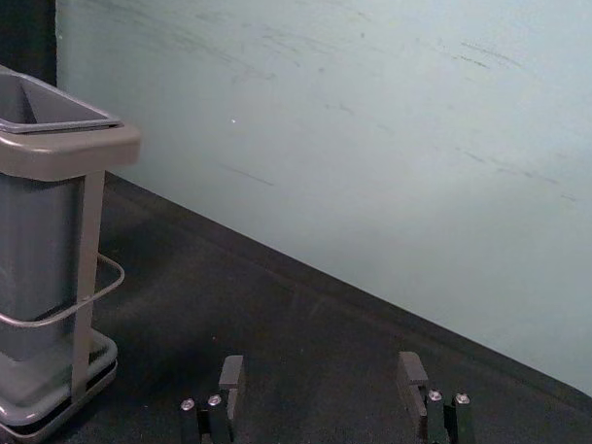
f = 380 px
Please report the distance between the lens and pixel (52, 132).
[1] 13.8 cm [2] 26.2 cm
1
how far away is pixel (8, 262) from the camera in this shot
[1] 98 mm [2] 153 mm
2
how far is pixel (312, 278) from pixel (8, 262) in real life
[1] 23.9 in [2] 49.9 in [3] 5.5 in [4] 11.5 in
4
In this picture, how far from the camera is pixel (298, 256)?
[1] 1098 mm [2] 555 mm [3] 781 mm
3
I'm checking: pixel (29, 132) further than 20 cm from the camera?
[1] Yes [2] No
2
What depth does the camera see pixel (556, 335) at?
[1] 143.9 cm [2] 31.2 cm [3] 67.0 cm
3
